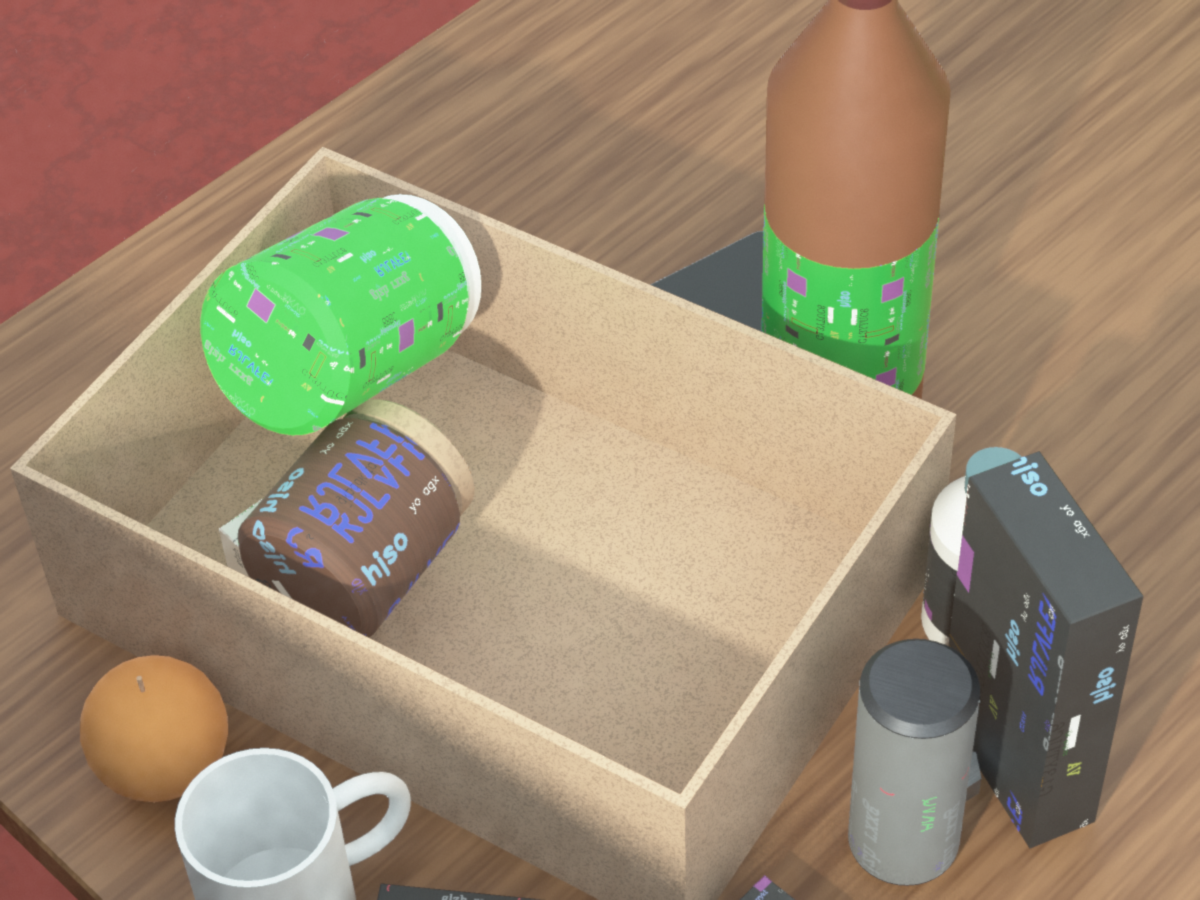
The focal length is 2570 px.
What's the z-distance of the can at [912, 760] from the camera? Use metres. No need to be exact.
Estimated at 1.1 metres.
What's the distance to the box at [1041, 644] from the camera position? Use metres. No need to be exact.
Somewhere near 1.1 metres.
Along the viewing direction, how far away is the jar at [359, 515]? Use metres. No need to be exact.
1.2 metres from the camera.
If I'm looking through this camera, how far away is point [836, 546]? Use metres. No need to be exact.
1.3 metres.
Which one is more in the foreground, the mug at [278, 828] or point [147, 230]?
The mug at [278, 828] is in front.
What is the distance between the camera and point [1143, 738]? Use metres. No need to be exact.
Point [1143, 738] sits about 1.3 metres away.
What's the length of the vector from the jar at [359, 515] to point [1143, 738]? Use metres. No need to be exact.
Just about 0.4 metres.
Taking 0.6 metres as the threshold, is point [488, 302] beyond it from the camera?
Yes
